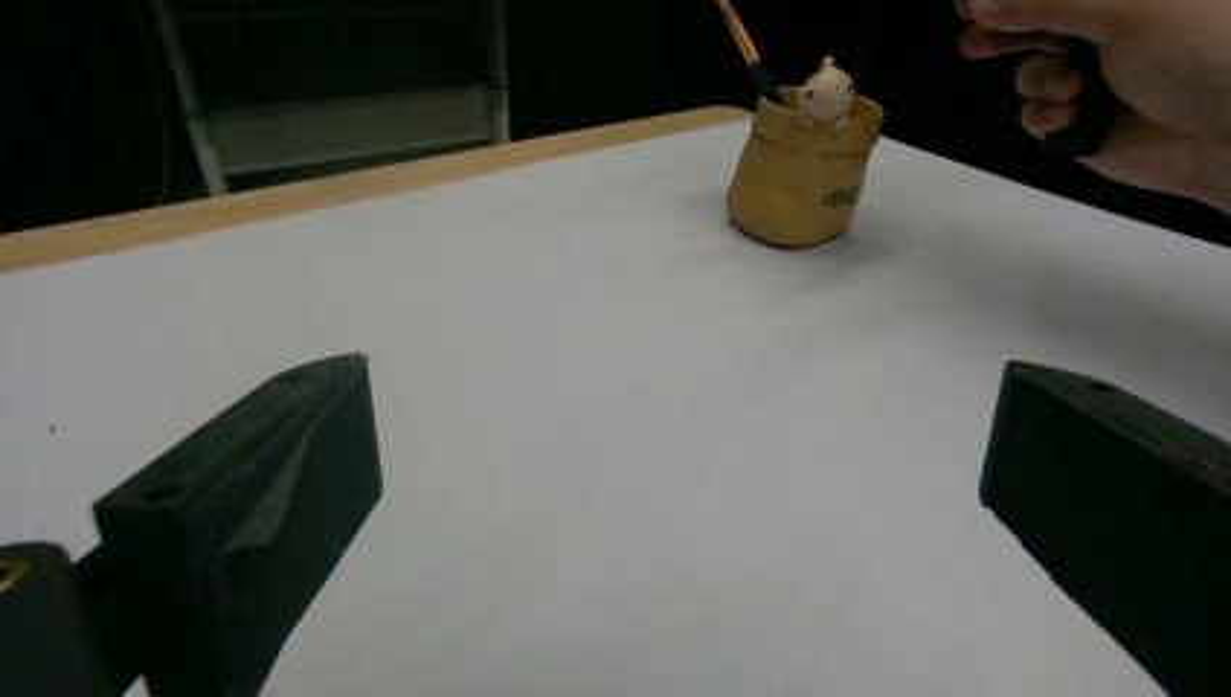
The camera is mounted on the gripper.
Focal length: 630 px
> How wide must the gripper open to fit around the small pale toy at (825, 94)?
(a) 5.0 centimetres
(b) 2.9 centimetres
(b)
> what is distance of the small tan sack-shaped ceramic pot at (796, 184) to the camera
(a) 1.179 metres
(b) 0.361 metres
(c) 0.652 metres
(b)
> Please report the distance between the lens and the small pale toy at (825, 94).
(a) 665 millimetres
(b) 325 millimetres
(b)
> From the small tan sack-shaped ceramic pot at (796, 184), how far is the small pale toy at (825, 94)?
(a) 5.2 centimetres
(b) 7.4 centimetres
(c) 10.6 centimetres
(a)
